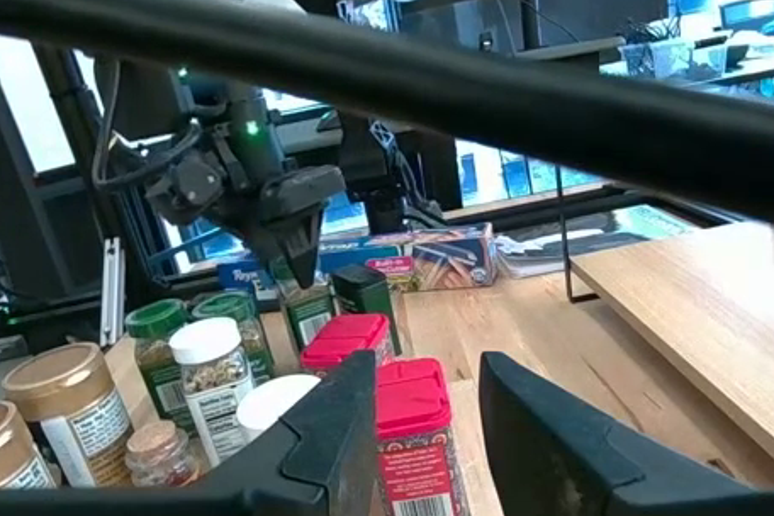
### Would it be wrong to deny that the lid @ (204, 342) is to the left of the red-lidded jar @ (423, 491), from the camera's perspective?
yes

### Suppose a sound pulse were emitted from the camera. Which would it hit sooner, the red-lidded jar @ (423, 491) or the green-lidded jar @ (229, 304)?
the red-lidded jar

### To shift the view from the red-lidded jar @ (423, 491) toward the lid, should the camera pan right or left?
left

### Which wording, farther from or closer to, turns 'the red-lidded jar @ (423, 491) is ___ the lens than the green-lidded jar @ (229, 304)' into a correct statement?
closer to

